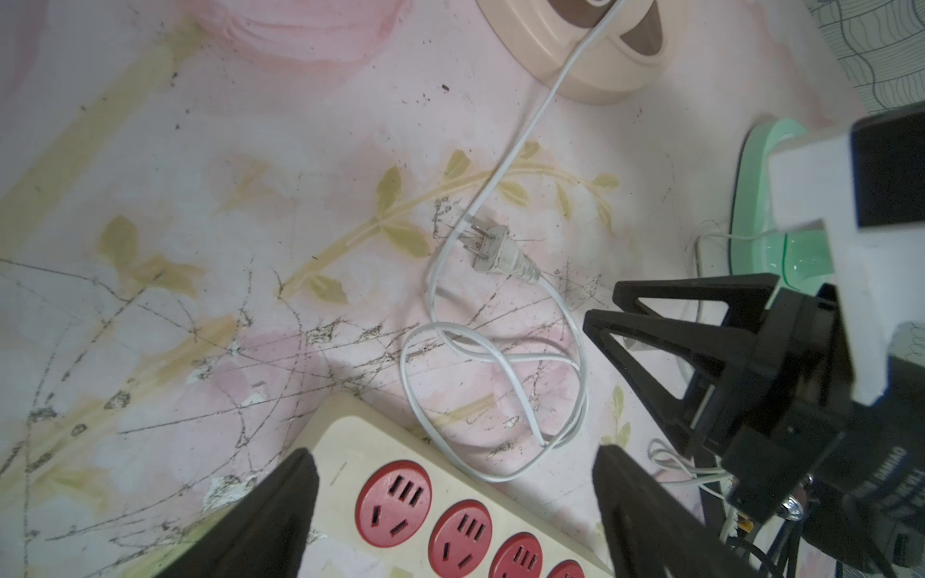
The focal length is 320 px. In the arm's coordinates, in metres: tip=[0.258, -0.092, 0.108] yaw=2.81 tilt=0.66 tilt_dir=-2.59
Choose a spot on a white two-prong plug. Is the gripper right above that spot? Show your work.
White two-prong plug: at (499, 257)
Spot straight below the gripper: (382, 383)
Gap right in the image ≈ 0.070 m
Gap up in the image ≈ 0.066 m
Image right, in the arm's axes = (cos(yaw), sin(yaw)) = (cos(2.81), sin(2.81)) = (-0.946, 0.326)
Image up, in the arm's axes = (-sin(yaw), cos(yaw)) = (-0.326, -0.946)
Move = gap right · image right + gap up · image up = 0.070 · (-0.946, 0.326) + 0.066 · (-0.326, -0.946) = (-0.088, -0.040) m
New position = tip + move = (0.258, -0.092) + (-0.088, -0.040) = (0.170, -0.132) m
Distance to move = √((-0.088)² + (-0.040)²) = 0.097 m
Lined up (within 0.02 m)? 0.097 ≥ 0.02, so no
